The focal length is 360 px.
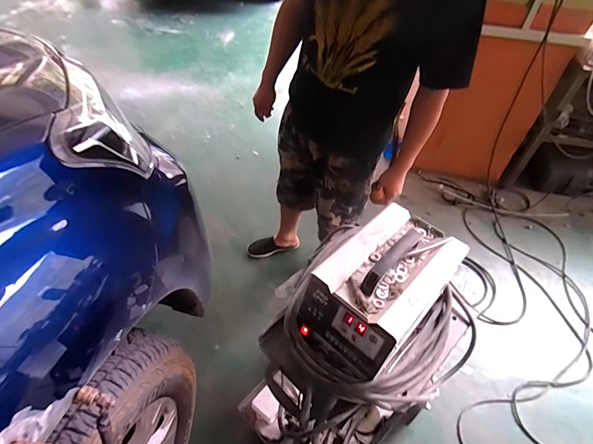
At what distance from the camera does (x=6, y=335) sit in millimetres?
589

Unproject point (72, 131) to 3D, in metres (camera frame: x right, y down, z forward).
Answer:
(-0.409, -0.165, 0.662)

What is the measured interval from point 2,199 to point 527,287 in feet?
6.584

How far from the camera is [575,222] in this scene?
6.625 feet

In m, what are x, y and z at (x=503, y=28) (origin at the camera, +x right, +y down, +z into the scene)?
(0.896, -0.837, 1.570)

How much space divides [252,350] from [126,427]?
2.424 ft

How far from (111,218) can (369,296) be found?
561 millimetres

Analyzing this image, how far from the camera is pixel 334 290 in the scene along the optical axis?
0.718 metres

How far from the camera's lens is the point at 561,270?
5.891 ft

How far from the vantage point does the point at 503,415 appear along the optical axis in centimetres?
136.6

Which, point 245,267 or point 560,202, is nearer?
point 245,267

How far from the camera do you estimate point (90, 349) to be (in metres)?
0.576

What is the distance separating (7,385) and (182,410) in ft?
2.078

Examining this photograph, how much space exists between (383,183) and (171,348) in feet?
2.502

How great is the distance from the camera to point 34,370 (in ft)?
1.973

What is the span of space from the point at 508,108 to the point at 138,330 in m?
1.822

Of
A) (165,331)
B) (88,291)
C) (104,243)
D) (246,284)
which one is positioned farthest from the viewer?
(246,284)

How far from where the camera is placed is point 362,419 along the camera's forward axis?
4.050ft

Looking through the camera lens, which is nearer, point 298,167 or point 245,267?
point 298,167

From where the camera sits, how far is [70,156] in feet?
2.115

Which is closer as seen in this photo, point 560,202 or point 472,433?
point 472,433

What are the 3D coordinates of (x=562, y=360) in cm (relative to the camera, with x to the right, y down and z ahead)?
(111.2, 57.7, 151.7)

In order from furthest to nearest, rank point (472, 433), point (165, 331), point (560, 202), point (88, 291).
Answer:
point (560, 202), point (165, 331), point (472, 433), point (88, 291)
